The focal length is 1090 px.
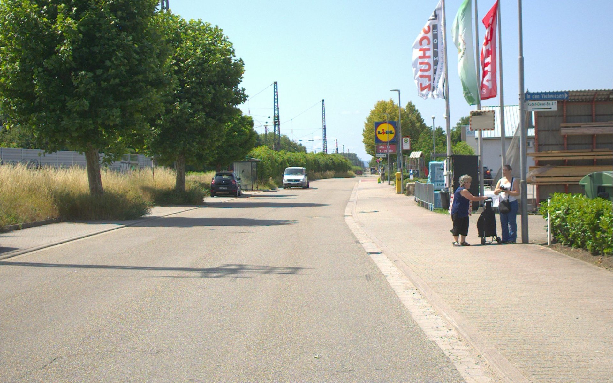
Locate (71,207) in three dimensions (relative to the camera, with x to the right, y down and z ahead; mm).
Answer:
(-7650, 648, 35880)

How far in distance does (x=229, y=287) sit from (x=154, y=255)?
20.0 feet

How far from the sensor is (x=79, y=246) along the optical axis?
76.9 feet

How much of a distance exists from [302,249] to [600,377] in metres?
14.7

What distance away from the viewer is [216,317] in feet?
38.4

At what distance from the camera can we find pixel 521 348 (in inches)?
362

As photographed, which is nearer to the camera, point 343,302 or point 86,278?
point 343,302

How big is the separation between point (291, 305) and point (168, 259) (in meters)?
7.59

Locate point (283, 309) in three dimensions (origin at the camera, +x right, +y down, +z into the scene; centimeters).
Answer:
(-24, 138, 1252)

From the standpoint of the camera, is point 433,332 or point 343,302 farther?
point 343,302

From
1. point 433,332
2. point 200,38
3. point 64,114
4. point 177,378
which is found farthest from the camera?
point 200,38

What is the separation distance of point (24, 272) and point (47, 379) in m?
9.52

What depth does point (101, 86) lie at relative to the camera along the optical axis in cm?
3482

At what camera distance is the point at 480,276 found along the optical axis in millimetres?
15801

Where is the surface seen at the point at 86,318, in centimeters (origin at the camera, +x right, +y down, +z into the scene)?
(-231, 138, 1163)

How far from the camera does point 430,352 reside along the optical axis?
9.39m

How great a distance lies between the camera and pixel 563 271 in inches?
650

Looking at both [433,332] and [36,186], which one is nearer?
[433,332]

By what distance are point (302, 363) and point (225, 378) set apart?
0.91m

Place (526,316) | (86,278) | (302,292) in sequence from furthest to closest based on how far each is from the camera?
(86,278) → (302,292) → (526,316)

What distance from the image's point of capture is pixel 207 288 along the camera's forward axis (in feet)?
49.0

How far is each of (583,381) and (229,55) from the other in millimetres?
45473

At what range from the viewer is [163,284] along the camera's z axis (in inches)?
608
